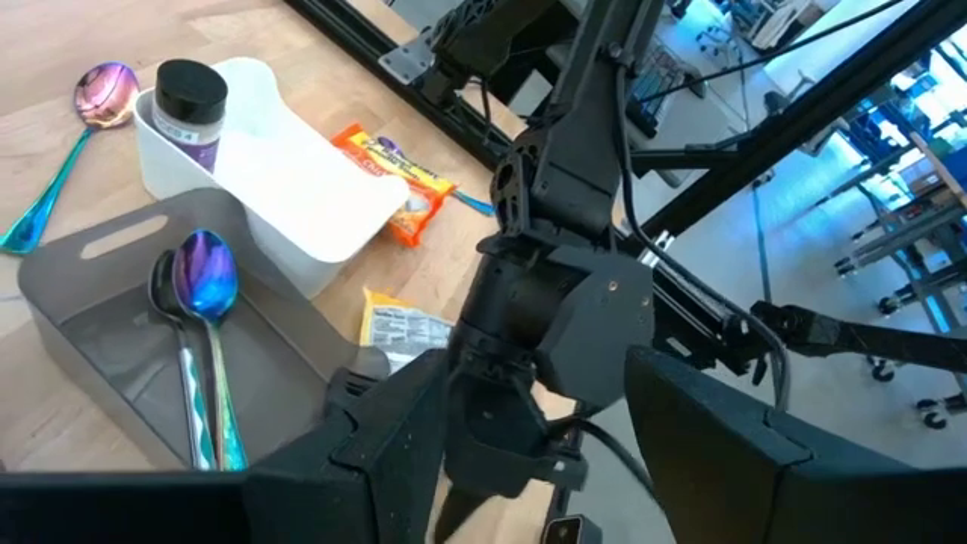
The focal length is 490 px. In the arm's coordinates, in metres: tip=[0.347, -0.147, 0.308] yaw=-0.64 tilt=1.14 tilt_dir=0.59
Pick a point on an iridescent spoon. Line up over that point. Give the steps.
Iridescent spoon: at (162, 296)
Where the gripper would land: below the picture
Error right in the picture ≈ -0.090 m
Error up in the picture ≈ 0.158 m
Picture right, in the arm's axes = (cos(yaw), sin(yaw)) = (cos(-0.64), sin(-0.64)) = (0.802, -0.597)
Picture up, in the arm's axes = (-sin(yaw), cos(yaw)) = (0.597, 0.802)
Move = error right × picture right + error up × picture up = -0.090 × (0.802, -0.597) + 0.158 × (0.597, 0.802) = (0.022, 0.180) m
Goal = tip + move = (0.347, -0.147) + (0.022, 0.180) = (0.369, 0.033) m
Length of the move = √(0.022² + 0.180²) = 0.181 m
Lined up to begin with (within 0.02 m)? 0.181 ≥ 0.02, so no
